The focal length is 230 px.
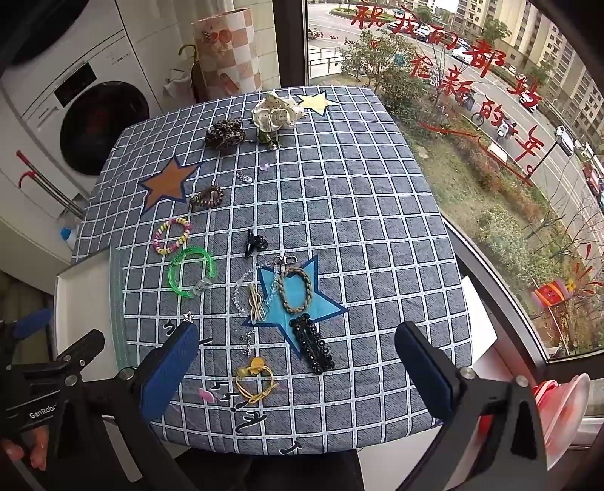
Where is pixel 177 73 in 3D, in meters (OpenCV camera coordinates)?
(-0.551, -0.861, 0.723)

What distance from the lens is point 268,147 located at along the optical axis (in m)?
0.417

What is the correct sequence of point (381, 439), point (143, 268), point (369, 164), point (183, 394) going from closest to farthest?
1. point (381, 439)
2. point (183, 394)
3. point (143, 268)
4. point (369, 164)

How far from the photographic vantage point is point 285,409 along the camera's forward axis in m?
0.252

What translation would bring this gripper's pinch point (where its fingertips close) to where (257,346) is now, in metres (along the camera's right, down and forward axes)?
(-0.051, 0.080, 0.157)

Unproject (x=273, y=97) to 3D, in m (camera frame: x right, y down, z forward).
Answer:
(-0.041, -0.297, 0.355)

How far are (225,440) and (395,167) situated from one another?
53.1 cm

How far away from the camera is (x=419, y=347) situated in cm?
8.3

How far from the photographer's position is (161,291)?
0.318 metres

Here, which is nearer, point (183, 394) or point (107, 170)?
point (183, 394)

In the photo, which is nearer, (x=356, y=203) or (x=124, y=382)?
(x=124, y=382)

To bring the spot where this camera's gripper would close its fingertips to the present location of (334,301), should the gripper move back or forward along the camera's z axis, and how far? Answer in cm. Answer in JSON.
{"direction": "forward", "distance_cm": 17.6}

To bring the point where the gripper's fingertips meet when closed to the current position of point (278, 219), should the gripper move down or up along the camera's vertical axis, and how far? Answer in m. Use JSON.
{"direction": "up", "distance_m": 0.095}

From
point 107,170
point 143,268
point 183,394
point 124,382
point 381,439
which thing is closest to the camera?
point 124,382

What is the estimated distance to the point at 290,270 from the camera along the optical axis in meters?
0.318

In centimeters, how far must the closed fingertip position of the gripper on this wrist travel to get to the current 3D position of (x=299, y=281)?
18.8

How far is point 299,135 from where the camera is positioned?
429 millimetres

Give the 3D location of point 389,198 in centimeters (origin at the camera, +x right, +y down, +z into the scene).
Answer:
(15.9, -10.1, 36.4)

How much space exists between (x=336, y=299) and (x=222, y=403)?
21.3 centimetres

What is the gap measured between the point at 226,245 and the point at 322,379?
0.235 m

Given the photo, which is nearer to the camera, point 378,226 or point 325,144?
point 378,226

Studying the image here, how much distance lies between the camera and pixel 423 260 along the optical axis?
31.8 cm

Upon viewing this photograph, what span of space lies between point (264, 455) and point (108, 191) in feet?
2.014

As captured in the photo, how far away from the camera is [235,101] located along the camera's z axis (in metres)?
0.505

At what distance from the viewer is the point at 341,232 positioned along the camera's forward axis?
0.342m

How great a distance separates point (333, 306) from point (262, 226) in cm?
16.0

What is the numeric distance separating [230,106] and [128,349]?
590 mm
